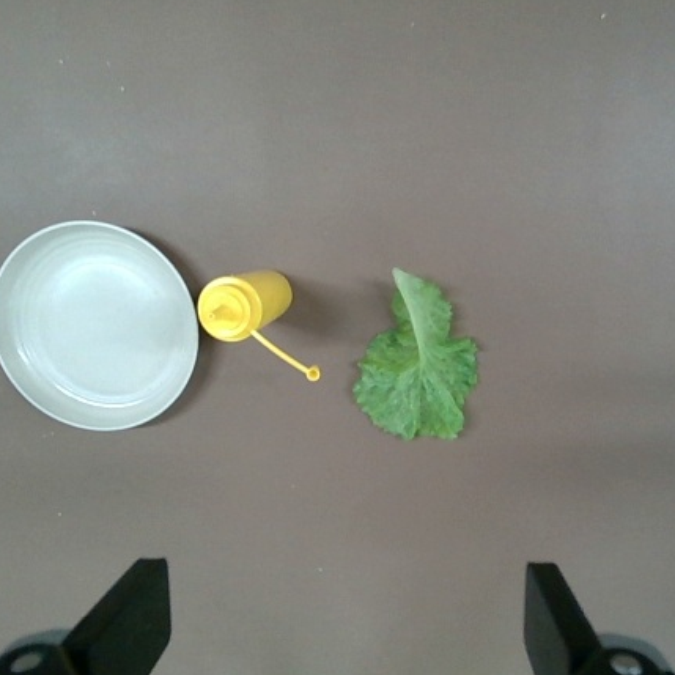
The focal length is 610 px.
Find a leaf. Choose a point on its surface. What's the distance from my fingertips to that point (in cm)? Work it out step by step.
Where the fingertips would meet: pixel (352, 576), depth ≈ 16.4 cm
Leaf: pixel (417, 376), depth ≈ 57.3 cm
Forward = object depth - fingertip depth = 57.3 - 16.4 = 40.9 cm
Right of the fingertips ≈ 3.5 cm
Down from the fingertips ≈ -3.9 cm
Total distance = √(forward² + right² + down²) = √(40.9² + 3.5² + (-3.9)²) = 41.2 cm
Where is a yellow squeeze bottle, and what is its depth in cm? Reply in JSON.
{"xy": [239, 304], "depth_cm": 43.0}
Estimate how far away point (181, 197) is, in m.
0.564
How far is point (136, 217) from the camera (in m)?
0.569
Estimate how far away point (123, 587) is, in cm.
13.2
